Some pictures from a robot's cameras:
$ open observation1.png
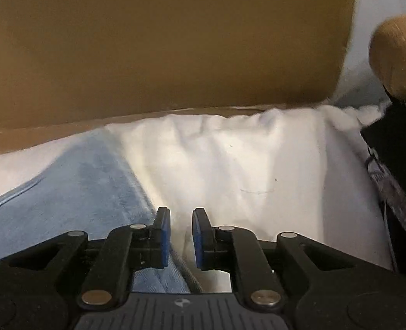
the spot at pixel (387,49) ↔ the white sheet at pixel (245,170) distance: 111 millimeters
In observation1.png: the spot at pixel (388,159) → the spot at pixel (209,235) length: 97 millimeters
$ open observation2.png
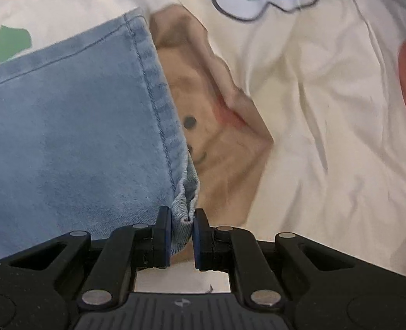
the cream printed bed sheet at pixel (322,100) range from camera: 213 millimeters
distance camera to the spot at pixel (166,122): 164 millimeters
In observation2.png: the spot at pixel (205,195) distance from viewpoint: 221 millimeters
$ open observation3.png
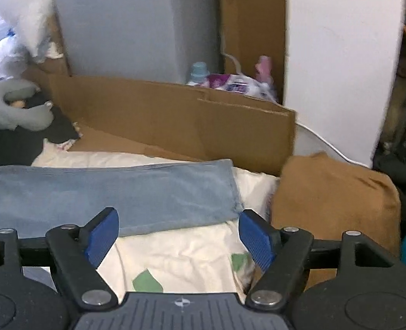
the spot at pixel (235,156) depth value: 763 millimeters
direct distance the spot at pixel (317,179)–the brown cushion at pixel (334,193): 48 millimeters
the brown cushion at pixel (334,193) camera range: 523 millimeters
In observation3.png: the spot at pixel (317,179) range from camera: 553 millimeters
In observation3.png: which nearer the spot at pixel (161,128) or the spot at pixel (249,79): the spot at pixel (249,79)
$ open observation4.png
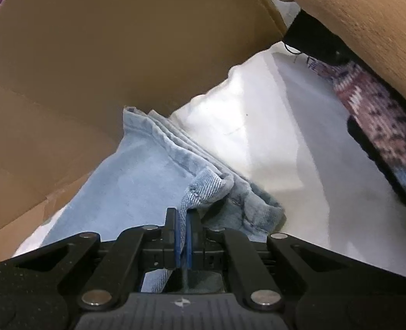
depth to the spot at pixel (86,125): 302 millimeters
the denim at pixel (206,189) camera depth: 156 millimeters
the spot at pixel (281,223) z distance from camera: 166 millimeters
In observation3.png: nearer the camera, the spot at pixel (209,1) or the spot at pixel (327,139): the spot at pixel (327,139)
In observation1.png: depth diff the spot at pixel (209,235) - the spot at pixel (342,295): 45 millimeters
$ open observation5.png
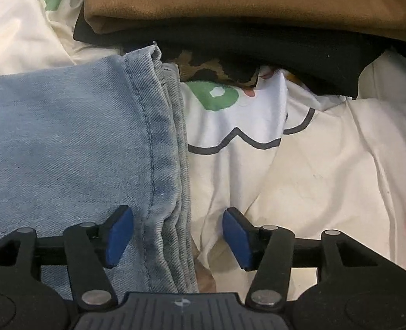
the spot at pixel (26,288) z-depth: 58 millimeters
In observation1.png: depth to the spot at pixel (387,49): 113 millimeters
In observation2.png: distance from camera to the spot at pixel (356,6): 212 millimeters
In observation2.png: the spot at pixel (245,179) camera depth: 220 millimeters
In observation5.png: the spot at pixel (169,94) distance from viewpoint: 164 millimeters
